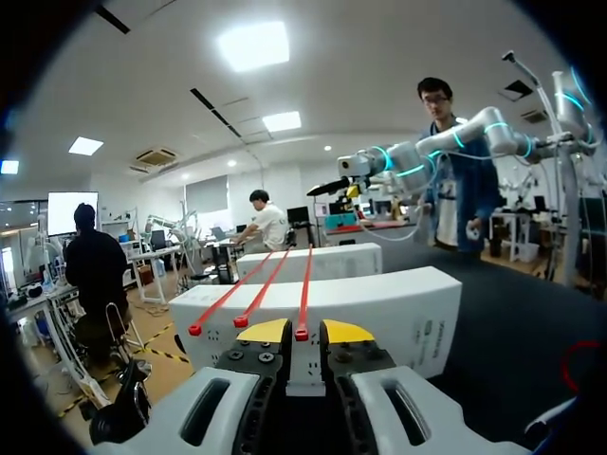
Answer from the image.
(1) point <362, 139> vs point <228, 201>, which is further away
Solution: Point <228, 201>.
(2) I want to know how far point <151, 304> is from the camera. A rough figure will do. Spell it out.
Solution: Seven feet.
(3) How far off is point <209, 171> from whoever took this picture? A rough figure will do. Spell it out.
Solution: Fifteen feet.
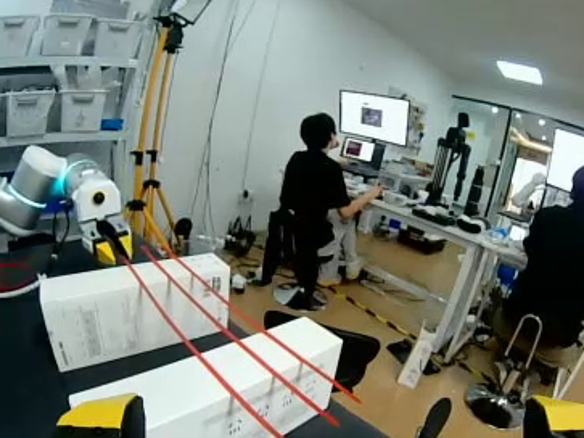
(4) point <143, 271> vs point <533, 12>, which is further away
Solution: Point <533, 12>.
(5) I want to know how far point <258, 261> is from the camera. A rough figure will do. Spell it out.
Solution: Nine feet.
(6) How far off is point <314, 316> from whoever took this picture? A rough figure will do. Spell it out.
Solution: Seven feet.
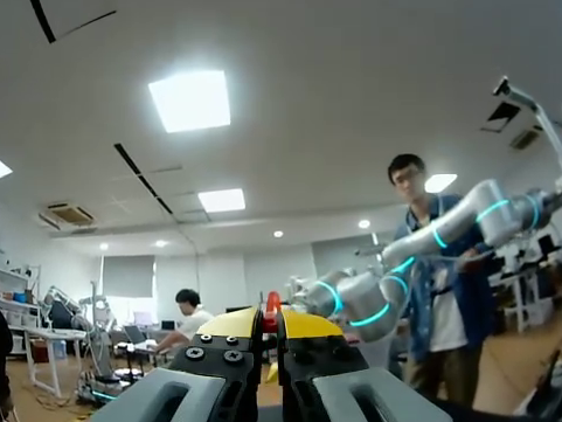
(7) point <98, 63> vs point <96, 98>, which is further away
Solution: Point <96, 98>.
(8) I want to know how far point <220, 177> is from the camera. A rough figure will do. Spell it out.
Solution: Nine feet.
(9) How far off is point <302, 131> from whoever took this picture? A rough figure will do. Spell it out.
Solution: Eight feet.
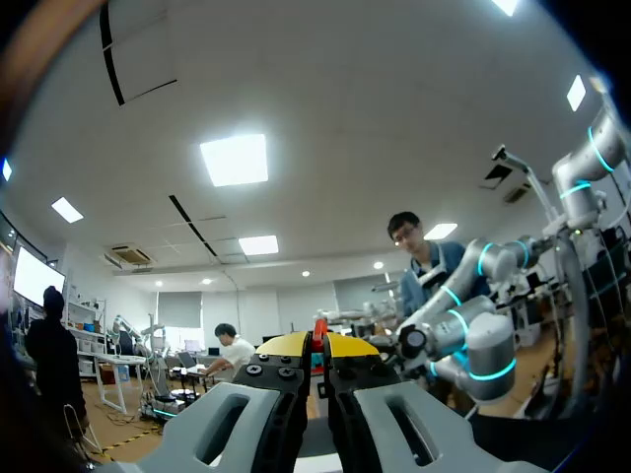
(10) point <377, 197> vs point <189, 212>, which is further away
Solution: Point <377, 197>.
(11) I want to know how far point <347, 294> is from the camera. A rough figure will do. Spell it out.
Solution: Seventeen feet.
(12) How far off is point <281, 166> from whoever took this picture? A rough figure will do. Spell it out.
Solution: Six feet.
